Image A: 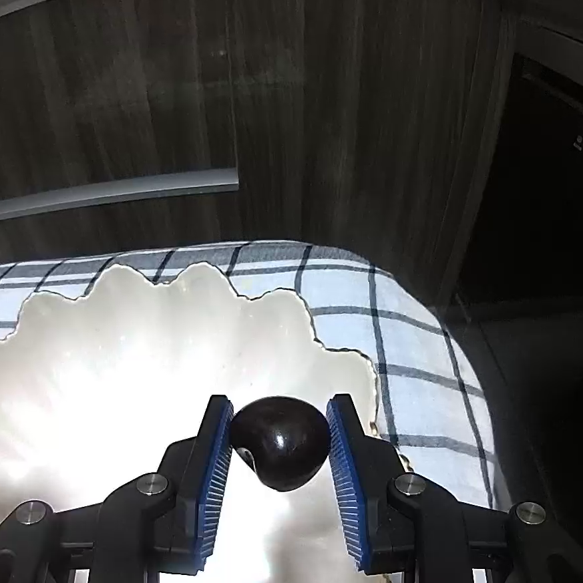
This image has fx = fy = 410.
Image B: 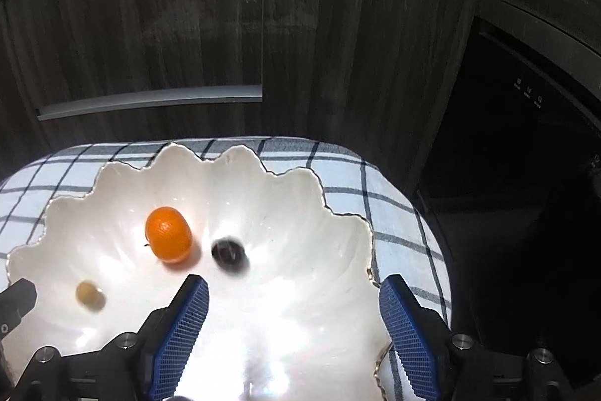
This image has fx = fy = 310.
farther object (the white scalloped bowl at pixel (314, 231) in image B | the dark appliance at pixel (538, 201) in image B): the dark appliance
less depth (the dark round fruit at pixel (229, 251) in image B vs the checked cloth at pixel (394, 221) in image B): the dark round fruit
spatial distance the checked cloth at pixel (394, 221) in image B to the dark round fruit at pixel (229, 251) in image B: 0.162 meters
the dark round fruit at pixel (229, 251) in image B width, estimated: 0.026 meters
